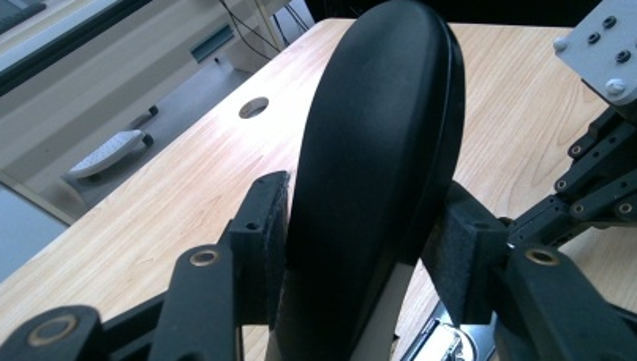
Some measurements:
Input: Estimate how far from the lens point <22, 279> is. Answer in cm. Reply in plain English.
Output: Estimated at 43.4 cm.
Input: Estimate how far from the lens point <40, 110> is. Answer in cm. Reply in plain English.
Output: Estimated at 116.1 cm.
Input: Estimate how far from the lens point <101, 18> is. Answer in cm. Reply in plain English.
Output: Estimated at 94.5 cm.
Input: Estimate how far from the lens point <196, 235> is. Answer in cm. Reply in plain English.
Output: Estimated at 37.5 cm.
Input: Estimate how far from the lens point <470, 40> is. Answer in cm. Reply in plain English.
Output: Estimated at 43.5 cm.
